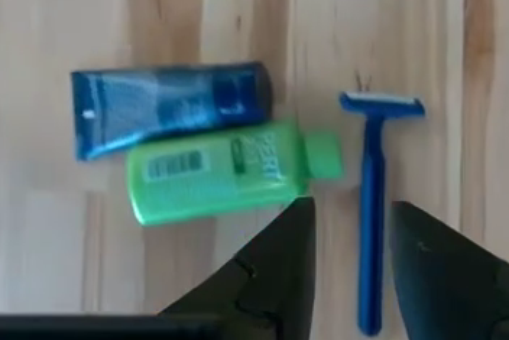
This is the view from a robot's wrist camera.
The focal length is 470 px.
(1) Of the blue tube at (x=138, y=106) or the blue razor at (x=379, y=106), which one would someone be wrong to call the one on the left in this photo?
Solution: the blue razor
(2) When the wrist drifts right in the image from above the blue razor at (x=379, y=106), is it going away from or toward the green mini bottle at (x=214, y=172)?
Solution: away from
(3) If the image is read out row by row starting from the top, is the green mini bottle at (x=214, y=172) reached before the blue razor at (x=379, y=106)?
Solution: no
